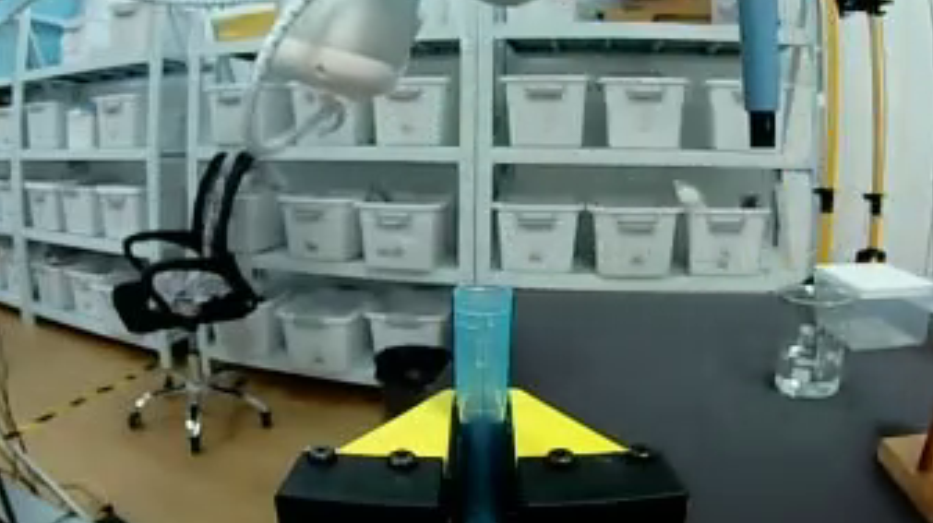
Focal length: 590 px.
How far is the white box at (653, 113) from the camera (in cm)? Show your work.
Real size ≈ 25.0 cm
Opposite edges: (607, 113), (682, 113)
Size in pixels = 682 − 607 = 75 px
Distance from the camera = focal length × real size / size in pixels = 590 × 25.0 / 75 = 196.7 cm
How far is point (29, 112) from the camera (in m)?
2.418
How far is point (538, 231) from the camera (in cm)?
191.8
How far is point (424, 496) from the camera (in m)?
0.077
